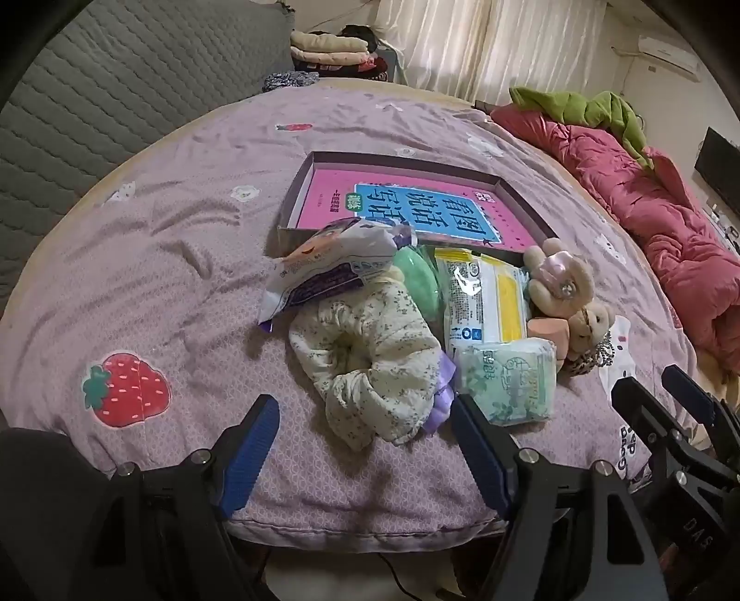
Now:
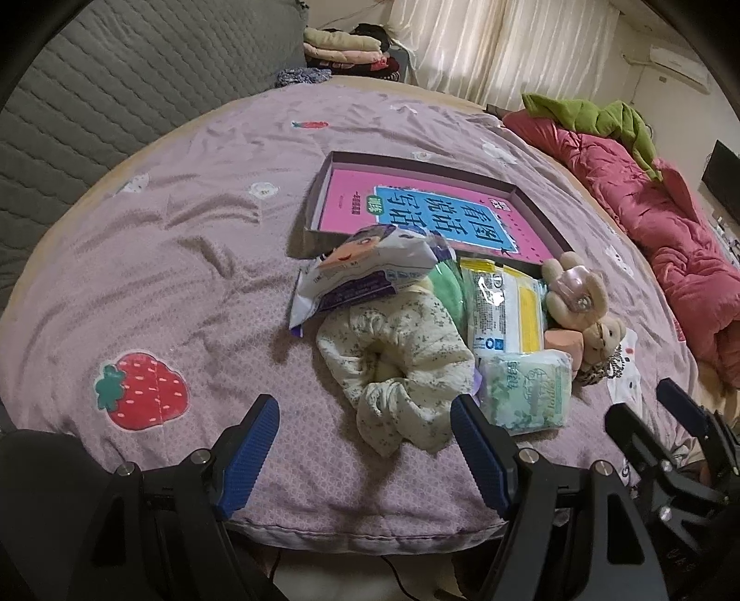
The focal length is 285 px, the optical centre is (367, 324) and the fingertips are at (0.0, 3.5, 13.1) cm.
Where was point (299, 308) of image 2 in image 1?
[267, 303]
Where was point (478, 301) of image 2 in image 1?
[453, 290]
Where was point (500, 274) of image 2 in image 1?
[476, 263]
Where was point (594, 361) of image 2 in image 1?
[581, 350]
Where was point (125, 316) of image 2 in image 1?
[111, 319]
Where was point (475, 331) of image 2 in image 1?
[450, 321]
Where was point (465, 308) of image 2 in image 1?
[440, 298]
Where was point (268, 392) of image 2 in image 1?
[244, 388]
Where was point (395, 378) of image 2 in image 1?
[362, 369]
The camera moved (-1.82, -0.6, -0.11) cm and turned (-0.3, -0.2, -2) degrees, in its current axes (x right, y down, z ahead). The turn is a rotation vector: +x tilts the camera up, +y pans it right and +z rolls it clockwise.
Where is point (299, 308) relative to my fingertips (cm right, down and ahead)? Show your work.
Match in image 1: (267, 303)
Lens distortion: too large to triangulate
Depth ≈ 16.1 cm
Right of the camera = (x − centre x) × depth ÷ focal length = (299 − 367) × 16.1 ÷ 285 = -3.8 cm
Down from the camera = (y − centre y) × depth ÷ focal length = (308 − 324) × 16.1 ÷ 285 = -0.9 cm
From the fingertips = (right, down, depth) − fingertips = (-3.8, -0.9, 16.1) − (0.0, 3.5, 13.1) = (-3.8, -4.4, 3.0) cm
If I closed now, would that point be between the fingertips? no
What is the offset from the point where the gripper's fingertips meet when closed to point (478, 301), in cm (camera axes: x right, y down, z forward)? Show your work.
Match in image 1: (453, 290)
Lens distortion: too large to triangulate
Depth ≈ 19.6 cm
Right of the camera ≈ 8.1 cm
Down from the camera ≈ -1.7 cm
From the fingertips = (right, down, depth) − fingertips = (8.1, -1.7, 19.6) − (0.0, 3.5, 13.1) = (8.1, -5.2, 6.5) cm
If I closed now, would that point be between the fingertips? no
